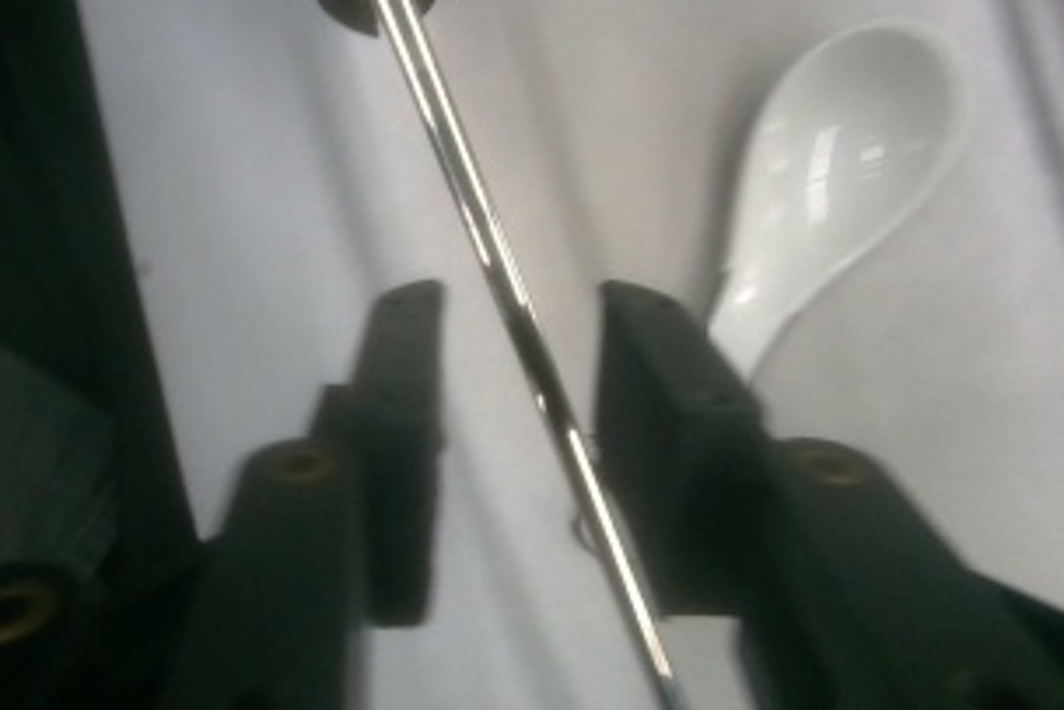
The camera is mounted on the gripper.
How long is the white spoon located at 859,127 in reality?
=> 3 inches
